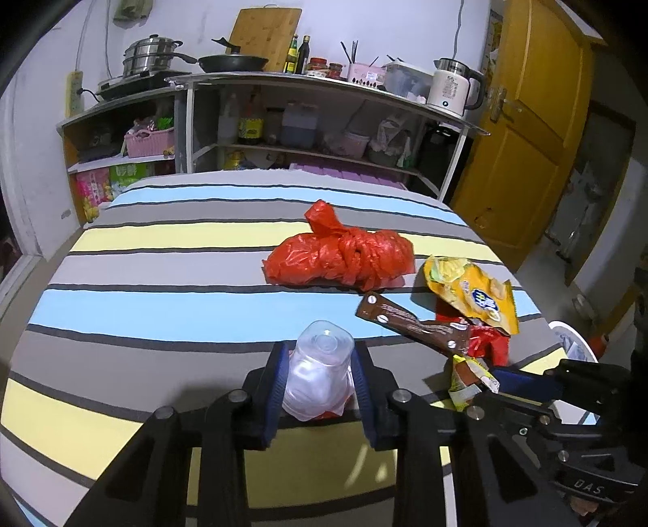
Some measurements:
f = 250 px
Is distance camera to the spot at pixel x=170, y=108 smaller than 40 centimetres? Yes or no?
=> no
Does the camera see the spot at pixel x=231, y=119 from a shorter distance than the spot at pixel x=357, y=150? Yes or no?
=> yes
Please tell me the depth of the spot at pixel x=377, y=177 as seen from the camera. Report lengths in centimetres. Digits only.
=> 107
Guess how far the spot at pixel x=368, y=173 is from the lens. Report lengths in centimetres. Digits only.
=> 108
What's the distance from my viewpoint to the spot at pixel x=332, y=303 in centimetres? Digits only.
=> 19
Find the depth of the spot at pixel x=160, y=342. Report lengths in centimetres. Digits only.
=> 14
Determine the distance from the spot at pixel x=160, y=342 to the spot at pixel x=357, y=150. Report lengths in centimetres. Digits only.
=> 113
